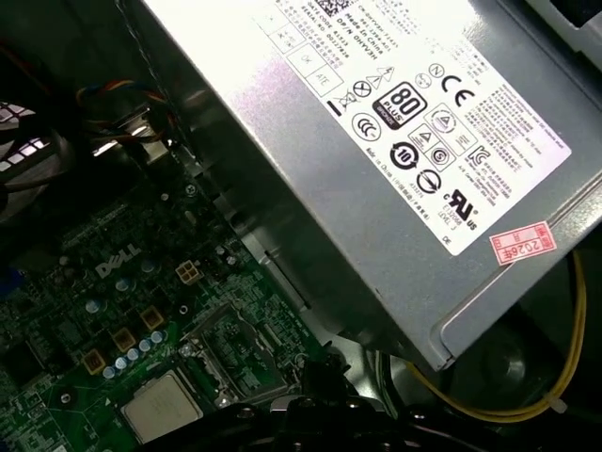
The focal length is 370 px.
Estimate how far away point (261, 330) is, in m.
0.213
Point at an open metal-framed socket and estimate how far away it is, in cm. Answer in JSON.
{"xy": [240, 353], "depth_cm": 20.9}
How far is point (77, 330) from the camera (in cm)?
20.5
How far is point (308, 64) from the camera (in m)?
0.090
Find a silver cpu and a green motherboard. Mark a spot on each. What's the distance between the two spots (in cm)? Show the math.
Silver cpu: pixel (162, 406), depth: about 19.5 cm
Green motherboard: pixel (86, 330), depth: about 20.5 cm
Offset across the image: about 6.0 cm
Depth offset = 20.5 - 19.5 = 1.0 cm
Distance = sqrt(offset across the image^2 + depth offset^2) = sqrt(6.0^2 + 1.0^2) = 6.1 cm
